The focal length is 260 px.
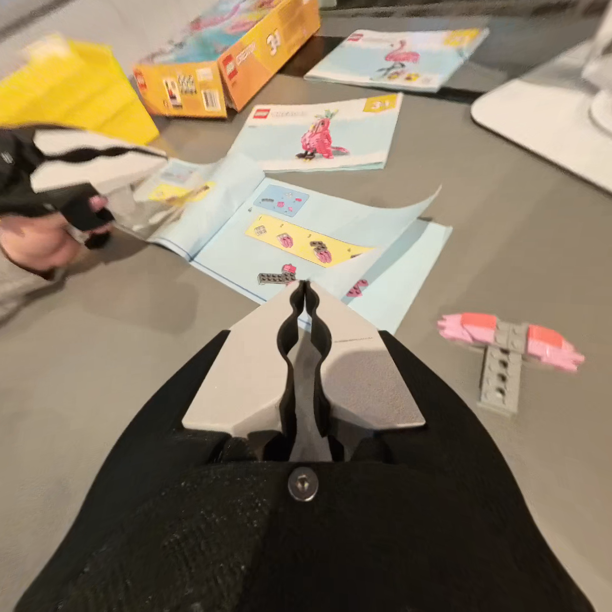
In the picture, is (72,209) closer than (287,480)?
No

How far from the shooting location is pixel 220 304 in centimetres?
21.9

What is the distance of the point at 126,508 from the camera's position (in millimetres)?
50

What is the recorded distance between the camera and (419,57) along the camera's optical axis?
0.321 m

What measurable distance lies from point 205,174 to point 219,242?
0.116 metres

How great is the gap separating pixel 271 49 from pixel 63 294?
1.439ft

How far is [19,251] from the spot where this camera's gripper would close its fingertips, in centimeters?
28.6

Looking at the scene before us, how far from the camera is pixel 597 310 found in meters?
0.149

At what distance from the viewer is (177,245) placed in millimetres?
238

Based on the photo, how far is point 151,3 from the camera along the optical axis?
2013 millimetres

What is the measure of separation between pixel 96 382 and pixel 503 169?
37.9 centimetres

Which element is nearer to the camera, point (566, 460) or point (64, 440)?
point (566, 460)

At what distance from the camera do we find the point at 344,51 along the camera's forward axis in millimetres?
374

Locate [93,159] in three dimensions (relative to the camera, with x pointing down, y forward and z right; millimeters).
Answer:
(-130, 228, -188)

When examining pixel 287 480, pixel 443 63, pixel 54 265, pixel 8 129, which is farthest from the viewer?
pixel 443 63

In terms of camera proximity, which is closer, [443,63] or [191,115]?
[443,63]

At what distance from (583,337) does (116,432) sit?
0.307 m

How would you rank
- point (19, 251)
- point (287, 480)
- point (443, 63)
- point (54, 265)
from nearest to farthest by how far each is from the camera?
point (287, 480) → point (19, 251) → point (54, 265) → point (443, 63)

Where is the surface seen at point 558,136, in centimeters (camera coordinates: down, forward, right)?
(-13.8, 20.9, 20.6)

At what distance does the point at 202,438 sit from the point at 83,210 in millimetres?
267

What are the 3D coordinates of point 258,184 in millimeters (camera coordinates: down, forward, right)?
(-133, 280, -52)

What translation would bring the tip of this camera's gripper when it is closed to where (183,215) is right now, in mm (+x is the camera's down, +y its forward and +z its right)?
(-73, 93, -117)

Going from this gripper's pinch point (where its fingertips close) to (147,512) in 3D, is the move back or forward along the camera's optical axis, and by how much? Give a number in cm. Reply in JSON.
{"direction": "back", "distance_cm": 10.7}

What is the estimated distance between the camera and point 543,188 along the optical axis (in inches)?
7.65

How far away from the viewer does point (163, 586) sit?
0.127 ft

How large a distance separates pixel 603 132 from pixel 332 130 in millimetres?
232

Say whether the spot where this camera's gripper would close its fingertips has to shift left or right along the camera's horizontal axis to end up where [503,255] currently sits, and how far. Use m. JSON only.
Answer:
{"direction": "right", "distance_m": 0.138}
